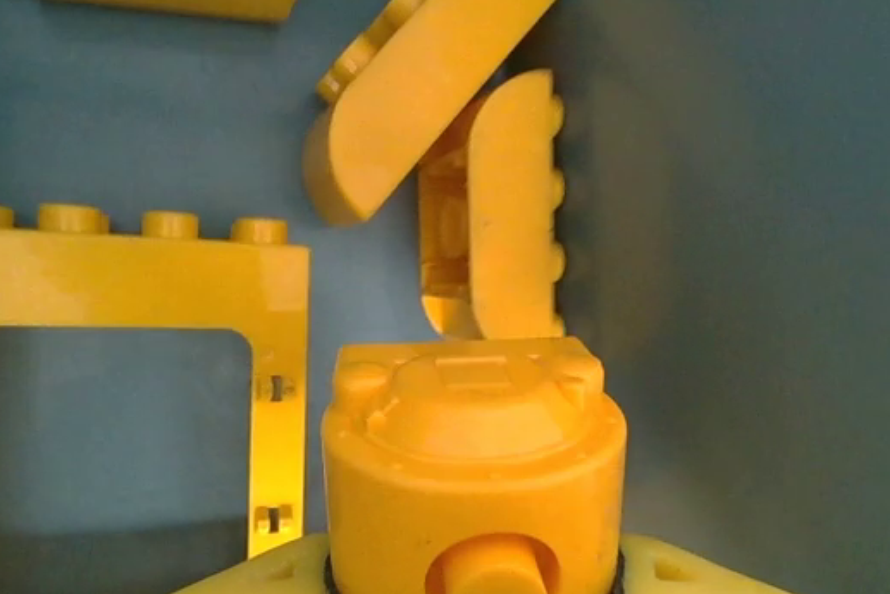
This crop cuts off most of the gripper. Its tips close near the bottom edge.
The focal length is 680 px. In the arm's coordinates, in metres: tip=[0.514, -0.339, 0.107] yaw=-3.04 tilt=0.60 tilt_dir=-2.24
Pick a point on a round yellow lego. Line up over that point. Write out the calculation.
Round yellow lego: at (475, 495)
Where the gripper would land: (476, 578)
Offset right in the picture ≈ -0.013 m
Offset up in the picture ≈ 0.020 m
Picture right, in the arm's axes = (cos(yaw), sin(yaw)) = (cos(-3.04), sin(-3.04)) = (-0.995, -0.101)
Picture up, in the arm's axes = (-sin(yaw), cos(yaw)) = (0.101, -0.995)
Move = offset right · picture right + offset up · picture up = -0.013 · (-0.995, -0.101) + 0.020 · (0.101, -0.995) = (0.015, -0.019) m
New position = tip + move = (0.514, -0.339) + (0.015, -0.019) = (0.529, -0.358) m
Distance to move = √(0.015² + (-0.019)²) = 0.024 m
Lined up before the move (within 0.02 m)? 0.024 ≥ 0.02, so no
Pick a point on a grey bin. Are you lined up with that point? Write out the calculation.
Grey bin: at (756, 166)
Where the gripper would land: (476, 578)
Offset right in the picture ≈ 0.042 m
Offset up in the picture ≈ 0.058 m
Picture right, in the arm's axes = (cos(yaw), sin(yaw)) = (cos(-3.04), sin(-3.04)) = (-0.995, -0.101)
Picture up, in the arm's axes = (-sin(yaw), cos(yaw)) = (0.101, -0.995)
Move = offset right · picture right + offset up · picture up = 0.042 · (-0.995, -0.101) + 0.058 · (0.101, -0.995) = (-0.036, -0.062) m
New position = tip + move = (0.514, -0.339) + (-0.036, -0.062) = (0.478, -0.401) m
Distance to move = √((-0.036)² + (-0.062)²) = 0.072 m
Lined up (within 0.02 m)? 0.072 ≥ 0.02, so no
